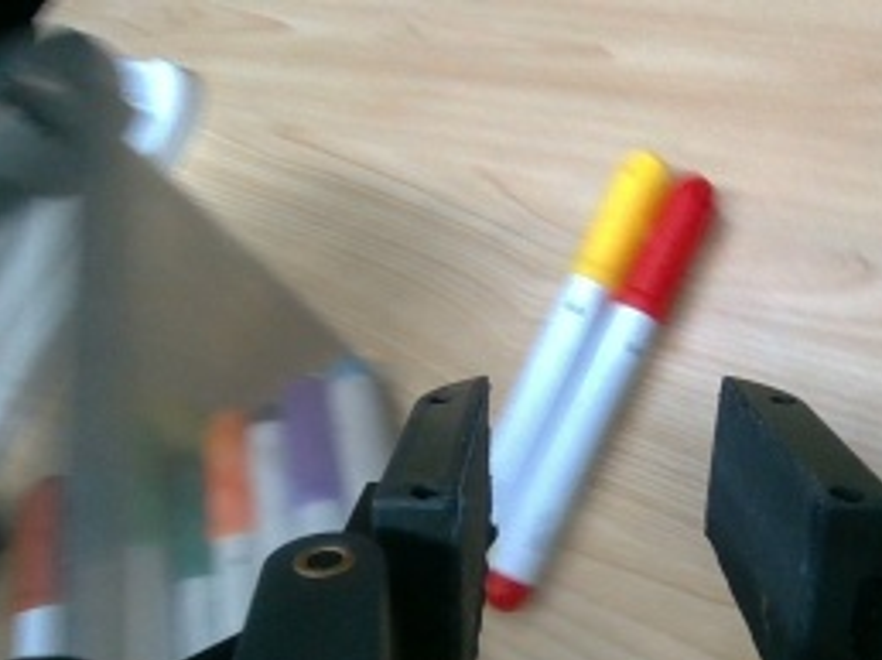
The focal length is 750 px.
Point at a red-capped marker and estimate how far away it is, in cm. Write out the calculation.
Pixel: (531, 521)
Opposite edges: (489, 603), (696, 179)
Size in pixels = √((696 - 489)² + (603 - 179)²) = 472 px
Physical size ≈ 13.5 cm
Distance = focal length × physical size / size in pixels = 750 × 13.5 / 472 = 21.5 cm
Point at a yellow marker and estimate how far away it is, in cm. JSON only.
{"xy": [637, 186], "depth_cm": 22.3}
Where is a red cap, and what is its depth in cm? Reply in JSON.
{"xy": [654, 282], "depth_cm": 21.1}
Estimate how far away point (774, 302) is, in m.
0.209
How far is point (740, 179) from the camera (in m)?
0.227
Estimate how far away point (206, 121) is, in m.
0.354
